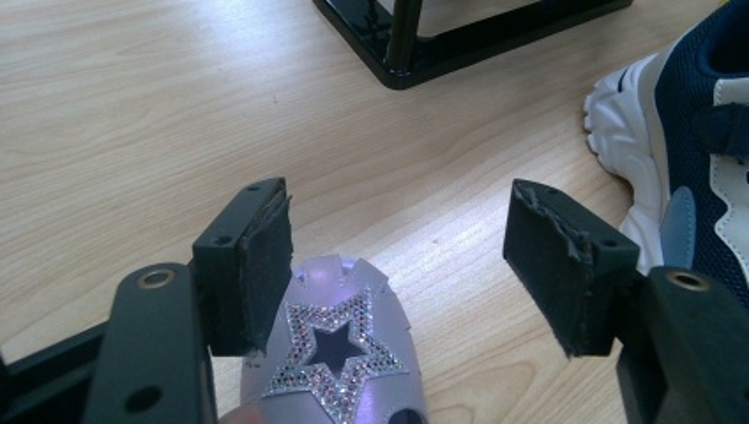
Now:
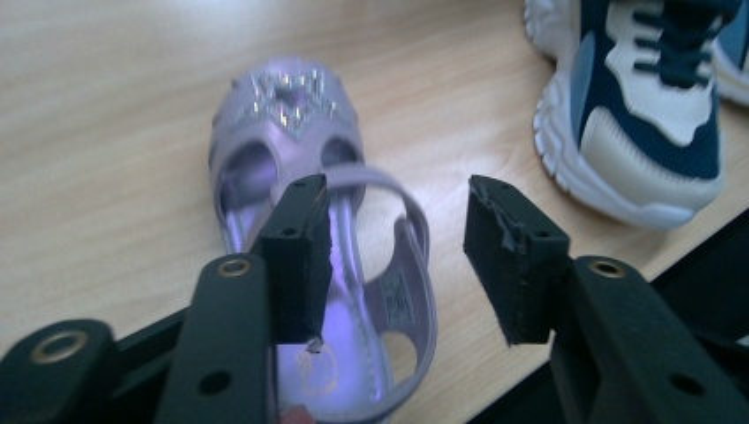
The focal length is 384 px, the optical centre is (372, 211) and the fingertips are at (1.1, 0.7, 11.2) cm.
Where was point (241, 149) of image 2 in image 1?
out of view
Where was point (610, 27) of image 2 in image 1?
[715, 188]
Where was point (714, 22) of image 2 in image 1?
out of view
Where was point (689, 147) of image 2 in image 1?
out of view
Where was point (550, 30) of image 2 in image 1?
[621, 150]
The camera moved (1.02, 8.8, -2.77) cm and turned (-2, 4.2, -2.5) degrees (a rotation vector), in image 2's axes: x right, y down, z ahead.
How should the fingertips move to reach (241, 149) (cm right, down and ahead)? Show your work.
In image 1: out of view, so can't triangulate
Depth ≈ 14.7 cm
Right of the camera = (x - centre x) · depth / focal length = (241 - 372) · 14.7 / 384 = -5.0 cm
Down from the camera = (y - centre y) · depth / focal length = (149 - 211) · 14.7 / 384 = -2.4 cm
From the fingertips = (right, down, depth) - fingertips = (-5.0, -2.4, 14.7) - (1.1, 0.7, 11.2) = (-6.1, -3.1, 3.5) cm
If I closed now, would that point be between the fingertips? no
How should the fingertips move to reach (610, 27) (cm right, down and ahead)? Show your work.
In image 1: (715, 188)
Lens distortion: small
Corrected for the turn = (715, 188) rotated by (2, -4.2, 2.5) degrees = (669, 190)
Disparity in y = 190 - 27 = 163 px
Pixels from centre = 190 - 211 = -21 px
Depth = (focal length · move down - pixels from centre · move ahead) / disparity = (384 · 8.8 - (-21) · (-2.77)) / 163 = (3379.2 - 58.17) / 163 = 3321.03 / 163 = 20.4 cm
Right of the camera ≈ 12.8 cm
Down from the camera ≈ -9.9 cm
From the fingertips = (right, down, depth) - fingertips = (12.8, -9.9, 20.4) - (1.1, 0.7, 11.2) = (11.7, -10.6, 9.2) cm
If I closed now, would that point be between the fingertips? no
